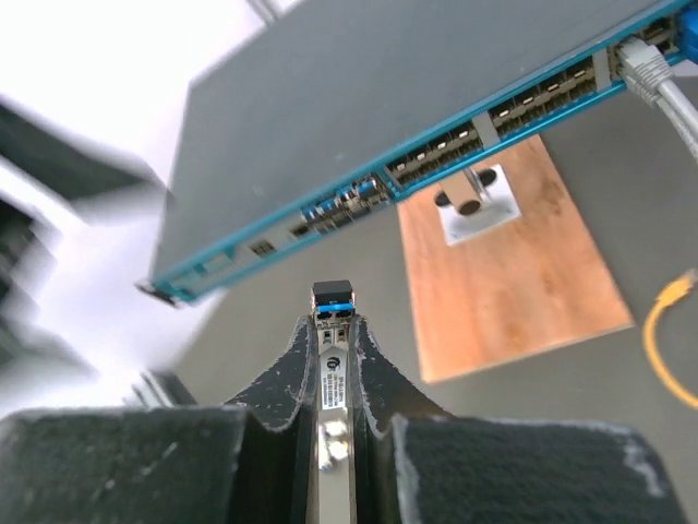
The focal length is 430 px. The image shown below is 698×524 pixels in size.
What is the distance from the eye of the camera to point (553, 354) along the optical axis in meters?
0.435

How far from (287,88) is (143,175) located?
0.208 meters

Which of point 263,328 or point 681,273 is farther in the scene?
point 263,328

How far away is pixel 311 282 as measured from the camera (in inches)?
28.17

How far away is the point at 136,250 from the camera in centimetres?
80.4

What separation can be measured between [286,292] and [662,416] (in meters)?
0.544

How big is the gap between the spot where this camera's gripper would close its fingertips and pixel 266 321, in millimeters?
608

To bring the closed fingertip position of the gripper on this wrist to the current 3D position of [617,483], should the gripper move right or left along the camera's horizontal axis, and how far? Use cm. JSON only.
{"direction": "right", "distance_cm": 2.3}

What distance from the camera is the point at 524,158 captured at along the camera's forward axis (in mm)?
573

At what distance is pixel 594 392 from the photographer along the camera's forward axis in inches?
15.67

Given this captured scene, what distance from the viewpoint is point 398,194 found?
289 millimetres

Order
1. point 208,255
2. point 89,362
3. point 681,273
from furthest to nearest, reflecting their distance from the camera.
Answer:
point 89,362 > point 681,273 > point 208,255

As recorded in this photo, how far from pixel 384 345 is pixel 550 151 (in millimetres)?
337

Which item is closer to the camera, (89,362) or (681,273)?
(681,273)

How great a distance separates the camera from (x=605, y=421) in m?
0.382

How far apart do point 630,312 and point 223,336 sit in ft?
2.088

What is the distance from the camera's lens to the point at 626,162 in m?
0.491

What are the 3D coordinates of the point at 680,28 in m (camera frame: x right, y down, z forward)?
(0.164, -0.117, 0.210)

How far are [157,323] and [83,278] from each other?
0.168 metres

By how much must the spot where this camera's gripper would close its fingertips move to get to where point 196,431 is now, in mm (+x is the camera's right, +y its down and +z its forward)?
(-8, -7, -116)

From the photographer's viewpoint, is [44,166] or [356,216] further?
[356,216]

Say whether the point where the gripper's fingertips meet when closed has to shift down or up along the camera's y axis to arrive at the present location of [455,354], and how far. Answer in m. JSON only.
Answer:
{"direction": "down", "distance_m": 0.081}

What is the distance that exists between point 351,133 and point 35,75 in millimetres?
625

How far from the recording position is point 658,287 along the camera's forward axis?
0.409 meters

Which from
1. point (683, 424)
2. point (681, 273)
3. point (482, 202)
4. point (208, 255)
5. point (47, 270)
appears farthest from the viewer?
point (47, 270)

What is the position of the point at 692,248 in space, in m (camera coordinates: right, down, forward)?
(0.332, -0.017, 0.409)

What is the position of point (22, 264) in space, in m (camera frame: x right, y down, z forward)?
(-0.175, 0.000, 0.226)
